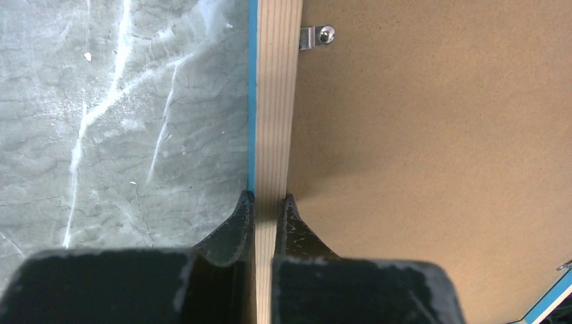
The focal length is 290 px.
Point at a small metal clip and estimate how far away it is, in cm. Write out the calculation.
Position in the image: (316, 35)
Edges: (299, 39), (334, 34)
Apparent span = √((334 − 299)² + (39 − 34)²) = 35 px
Physical span ≈ 1.5 cm
Depth = focal length × physical span / apparent span = 290 × 1.5 / 35 = 12.4 cm
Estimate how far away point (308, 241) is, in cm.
8.6
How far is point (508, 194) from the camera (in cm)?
20.3
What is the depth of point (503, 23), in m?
0.128
